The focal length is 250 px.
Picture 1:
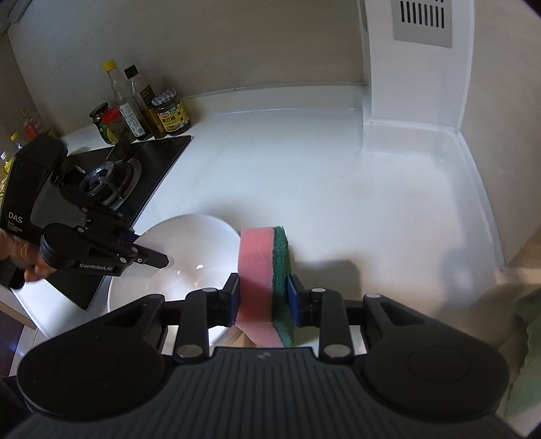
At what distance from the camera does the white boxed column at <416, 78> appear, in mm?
254 millimeters
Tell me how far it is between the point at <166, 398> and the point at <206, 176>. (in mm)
409 millimeters
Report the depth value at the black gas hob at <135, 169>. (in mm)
489 millimeters
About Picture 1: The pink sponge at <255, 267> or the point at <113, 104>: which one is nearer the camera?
The pink sponge at <255, 267>
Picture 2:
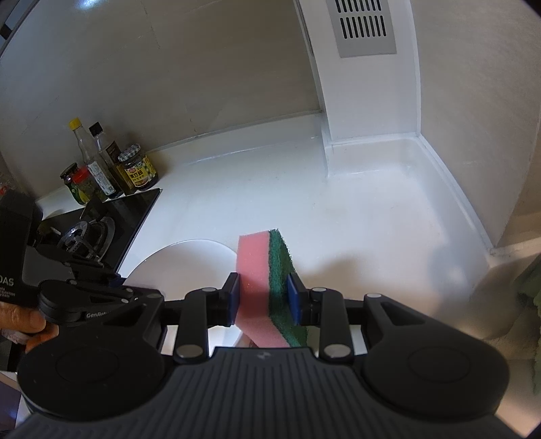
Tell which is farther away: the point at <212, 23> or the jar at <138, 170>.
The jar at <138, 170>
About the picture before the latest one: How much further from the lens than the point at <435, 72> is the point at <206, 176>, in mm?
191 millimeters
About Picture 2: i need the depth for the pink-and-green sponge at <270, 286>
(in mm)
128 millimeters
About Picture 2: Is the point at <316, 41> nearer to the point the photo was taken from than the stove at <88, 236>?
Yes
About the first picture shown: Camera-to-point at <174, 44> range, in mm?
443 millimeters
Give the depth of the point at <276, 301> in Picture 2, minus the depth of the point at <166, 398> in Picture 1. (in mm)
84 millimeters
